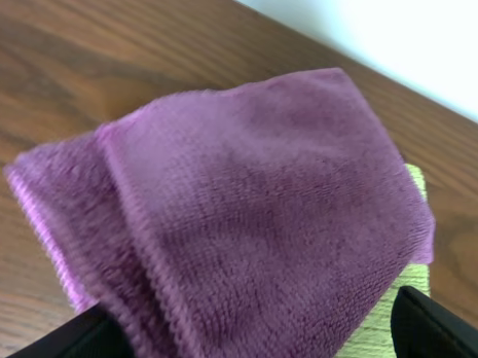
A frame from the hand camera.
Would the hand remain short of the green towel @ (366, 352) following a 2.4 centimeters forward move along its axis? (yes/no)

Yes

How much lateral travel brings the tool tip in line with the green towel? (Unit: centimeters)

5.4 centimeters to the right

